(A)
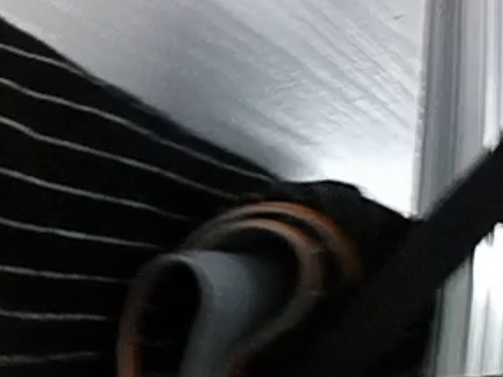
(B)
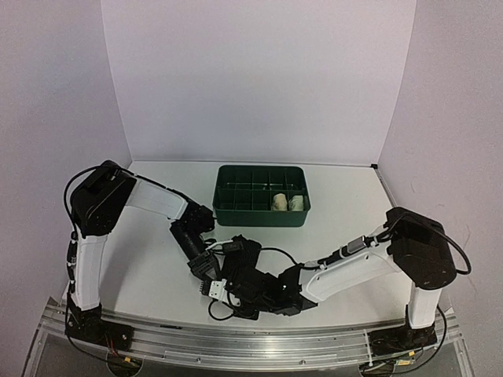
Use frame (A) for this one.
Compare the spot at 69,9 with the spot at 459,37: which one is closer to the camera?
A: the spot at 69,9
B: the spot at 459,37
A
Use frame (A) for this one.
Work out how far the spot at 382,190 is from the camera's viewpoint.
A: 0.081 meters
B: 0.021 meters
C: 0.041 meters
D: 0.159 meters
D
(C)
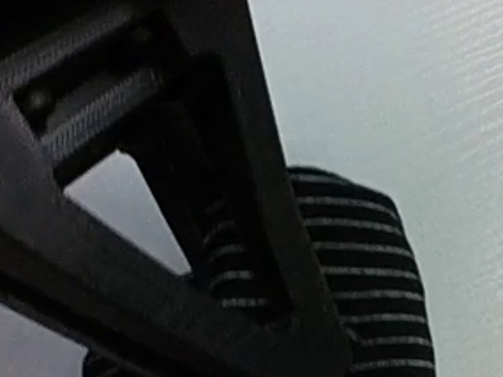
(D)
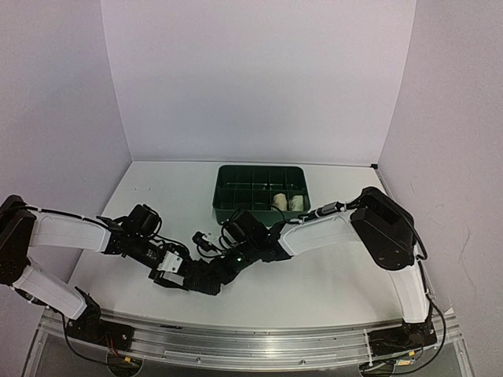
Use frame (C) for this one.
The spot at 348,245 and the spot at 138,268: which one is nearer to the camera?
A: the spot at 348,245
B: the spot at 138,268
B
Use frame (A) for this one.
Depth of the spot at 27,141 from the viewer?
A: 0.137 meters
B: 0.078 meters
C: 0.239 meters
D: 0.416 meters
B
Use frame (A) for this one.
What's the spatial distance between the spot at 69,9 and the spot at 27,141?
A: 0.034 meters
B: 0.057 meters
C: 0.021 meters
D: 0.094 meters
C
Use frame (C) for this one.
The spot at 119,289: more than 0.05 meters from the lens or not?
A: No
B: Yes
B
